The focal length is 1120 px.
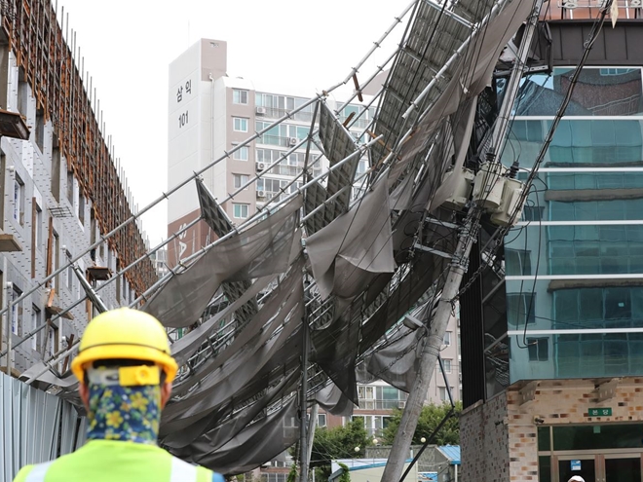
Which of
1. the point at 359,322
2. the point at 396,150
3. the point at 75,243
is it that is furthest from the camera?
the point at 75,243

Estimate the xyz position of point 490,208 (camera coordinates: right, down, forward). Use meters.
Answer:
(2.75, -0.52, 18.19)

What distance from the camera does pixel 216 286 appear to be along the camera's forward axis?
1536cm

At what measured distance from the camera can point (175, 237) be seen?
55.5 feet

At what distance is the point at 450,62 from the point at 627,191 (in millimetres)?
7537

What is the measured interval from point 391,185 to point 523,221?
19.3 ft

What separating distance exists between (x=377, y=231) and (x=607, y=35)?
8.86m

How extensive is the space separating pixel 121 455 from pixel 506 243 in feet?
62.9

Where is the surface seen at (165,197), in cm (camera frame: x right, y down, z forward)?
(-238, -67, 1702)

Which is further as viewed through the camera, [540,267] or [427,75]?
[540,267]

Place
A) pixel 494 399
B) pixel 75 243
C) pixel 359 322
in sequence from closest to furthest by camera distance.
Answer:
pixel 359 322, pixel 494 399, pixel 75 243

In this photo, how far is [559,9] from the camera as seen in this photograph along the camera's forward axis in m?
22.1

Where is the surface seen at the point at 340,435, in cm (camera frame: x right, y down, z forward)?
(110, 1126, 6469)

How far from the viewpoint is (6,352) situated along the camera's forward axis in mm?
17739

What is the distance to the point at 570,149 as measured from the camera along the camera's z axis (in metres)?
21.6

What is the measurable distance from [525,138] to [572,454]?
6.03 metres

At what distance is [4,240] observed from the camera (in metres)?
19.8

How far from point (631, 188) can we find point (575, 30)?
3312mm

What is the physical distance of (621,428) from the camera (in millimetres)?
21073

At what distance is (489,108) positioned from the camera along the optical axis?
21122 millimetres

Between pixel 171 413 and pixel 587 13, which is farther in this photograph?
pixel 587 13

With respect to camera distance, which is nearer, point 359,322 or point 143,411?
point 143,411

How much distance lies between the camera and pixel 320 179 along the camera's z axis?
15734 mm
